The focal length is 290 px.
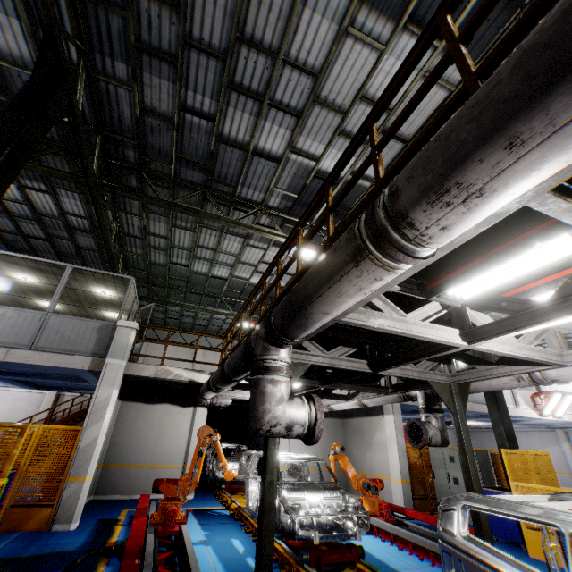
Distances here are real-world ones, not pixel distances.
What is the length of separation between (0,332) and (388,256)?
11295 millimetres

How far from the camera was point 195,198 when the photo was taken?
960cm

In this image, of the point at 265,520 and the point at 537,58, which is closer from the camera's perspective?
the point at 537,58

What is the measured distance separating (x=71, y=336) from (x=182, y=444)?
6250mm

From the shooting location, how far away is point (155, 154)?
8.13 meters

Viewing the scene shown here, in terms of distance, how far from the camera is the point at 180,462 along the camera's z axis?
11.6 metres

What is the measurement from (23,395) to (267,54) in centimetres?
2182

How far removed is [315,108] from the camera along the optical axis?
268 inches

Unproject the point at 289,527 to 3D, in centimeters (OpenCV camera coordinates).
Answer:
(6, 498, 589)

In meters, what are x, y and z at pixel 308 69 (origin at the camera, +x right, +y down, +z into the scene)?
(0.48, -4.61, 6.08)

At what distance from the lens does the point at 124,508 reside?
9.19 metres

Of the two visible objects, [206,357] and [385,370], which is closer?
[385,370]

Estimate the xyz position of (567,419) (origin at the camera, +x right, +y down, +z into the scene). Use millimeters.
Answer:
(15706, 7442, 15930)

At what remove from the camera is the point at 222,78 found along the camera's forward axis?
20.7ft

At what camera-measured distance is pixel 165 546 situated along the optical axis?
6.09m

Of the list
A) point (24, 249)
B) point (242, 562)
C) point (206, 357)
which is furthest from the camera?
point (206, 357)

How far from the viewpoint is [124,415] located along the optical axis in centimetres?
1155

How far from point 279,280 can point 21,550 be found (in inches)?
296

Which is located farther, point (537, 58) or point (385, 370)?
point (385, 370)

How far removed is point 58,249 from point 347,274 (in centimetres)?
1512

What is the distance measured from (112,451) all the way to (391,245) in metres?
13.5

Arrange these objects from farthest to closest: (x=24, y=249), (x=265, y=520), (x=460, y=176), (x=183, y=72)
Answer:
(x=24, y=249)
(x=183, y=72)
(x=265, y=520)
(x=460, y=176)

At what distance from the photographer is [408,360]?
15.1ft
